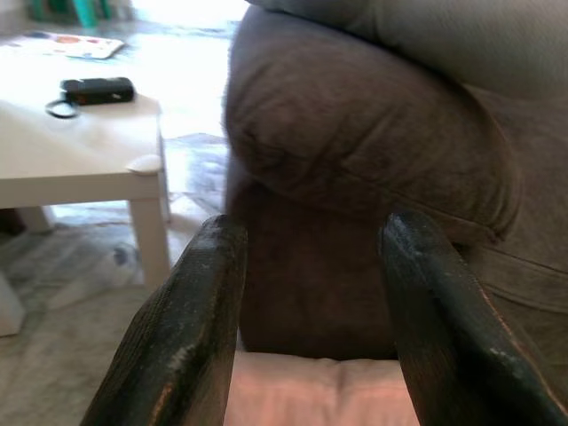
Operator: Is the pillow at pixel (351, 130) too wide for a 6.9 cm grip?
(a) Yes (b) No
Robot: (a)
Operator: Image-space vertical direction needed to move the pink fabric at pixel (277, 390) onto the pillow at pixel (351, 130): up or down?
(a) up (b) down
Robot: (a)
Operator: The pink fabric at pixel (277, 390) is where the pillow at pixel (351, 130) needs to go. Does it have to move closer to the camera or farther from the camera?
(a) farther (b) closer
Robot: (a)
